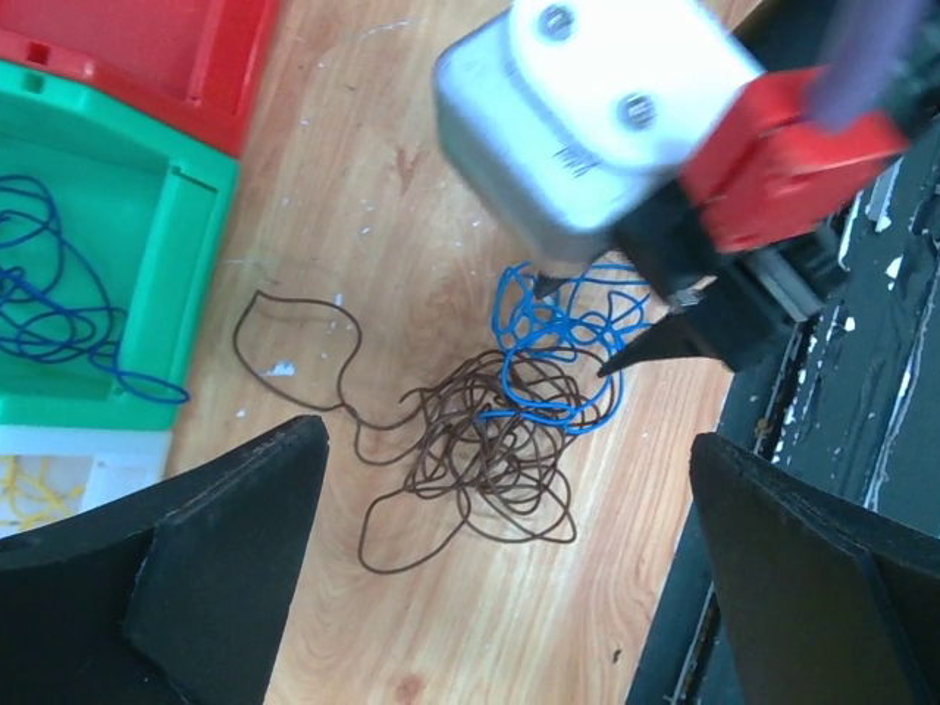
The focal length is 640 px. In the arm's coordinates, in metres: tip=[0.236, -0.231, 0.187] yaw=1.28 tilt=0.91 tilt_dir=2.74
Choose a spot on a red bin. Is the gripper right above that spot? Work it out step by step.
Red bin: pixel (162, 52)
Going straight down, the gripper lands at: (459, 405)
Offset right in the image ~ -0.143 m
Offset up in the image ~ 0.164 m
Image right, in the arm's axes = (cos(yaw), sin(yaw)) = (cos(1.28), sin(1.28)) = (0.287, 0.958)
Image up, in the arm's axes = (-sin(yaw), cos(yaw)) = (-0.958, 0.287)
Move = offset right * image right + offset up * image up = -0.143 * (0.287, 0.958) + 0.164 * (-0.958, 0.287) = (-0.198, -0.090) m
New position = tip + move = (0.236, -0.231) + (-0.198, -0.090) = (0.038, -0.321) m
Distance to move = sqrt((-0.198)**2 + (-0.090)**2) = 0.217 m
Lined up (within 0.02 m)? 0.217 >= 0.02, so no
